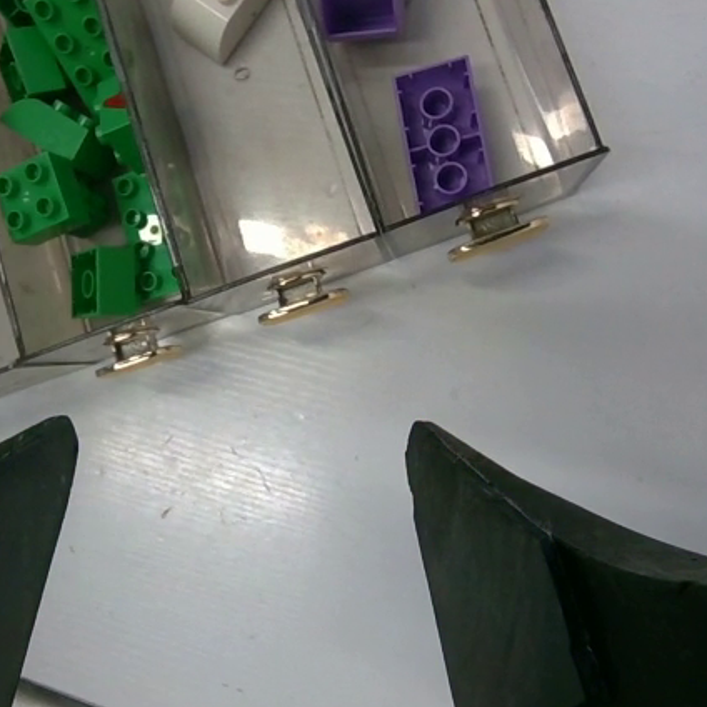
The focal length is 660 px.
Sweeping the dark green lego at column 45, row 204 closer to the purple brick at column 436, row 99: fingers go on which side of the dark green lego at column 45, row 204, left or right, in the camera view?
left
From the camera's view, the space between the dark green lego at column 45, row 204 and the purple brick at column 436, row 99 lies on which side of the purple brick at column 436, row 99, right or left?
left
